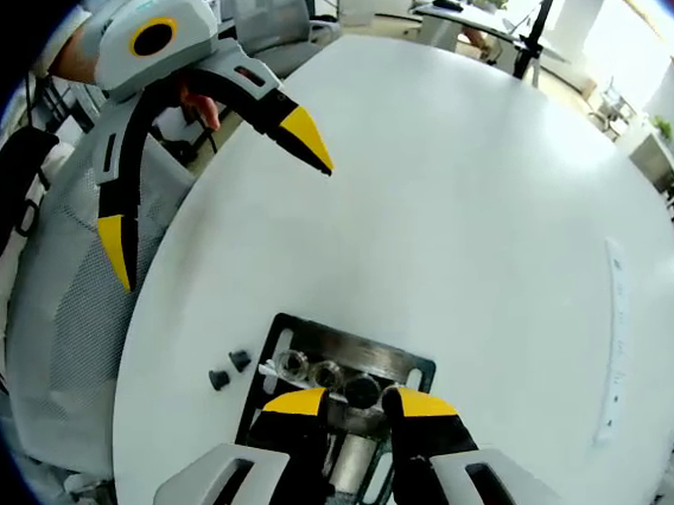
Where along the depth axis is the surface at (268, 178), counting from the camera?
[a] 0.172 meters
[b] 0.270 meters
Answer:
b
Report the point-to-point distance between the surface at (293, 364) and the dark rubber stopper seen at (362, 390).
[a] 0.100 meters
[b] 0.052 meters
Answer:
b
From the camera's point of view, which is nearer: the surface at (267, 208) or the dark rubber stopper seen at (362, 390)?
[a] the dark rubber stopper seen at (362, 390)
[b] the surface at (267, 208)
Answer:
a
between the surface at (313, 224) and the surface at (547, 133) which is further from camera
[a] the surface at (547, 133)
[b] the surface at (313, 224)
Answer:
a
Which object has the greater depth, the surface at (293, 364) or the surface at (404, 268)?
[a] the surface at (293, 364)
[b] the surface at (404, 268)
Answer:
b
